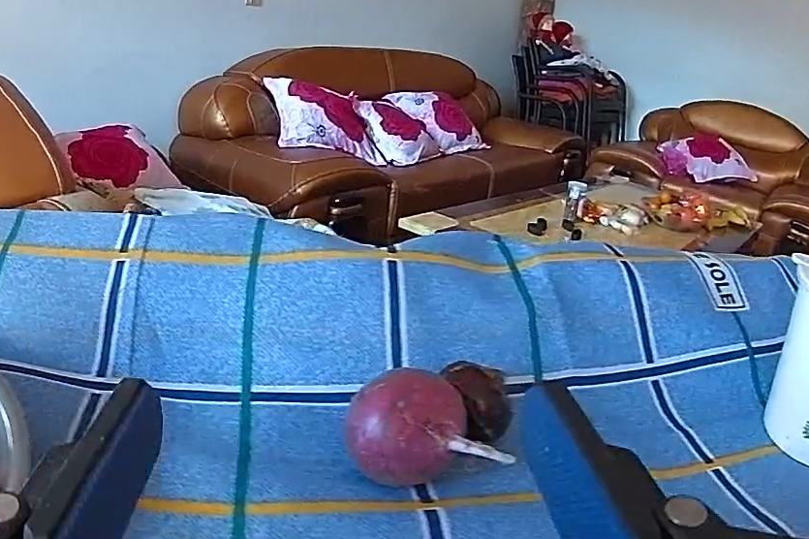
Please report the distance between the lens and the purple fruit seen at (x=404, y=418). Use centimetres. 22.9 centimetres
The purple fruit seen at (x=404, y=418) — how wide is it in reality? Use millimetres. 44 millimetres
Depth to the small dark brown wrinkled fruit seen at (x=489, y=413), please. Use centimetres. 25.4 centimetres
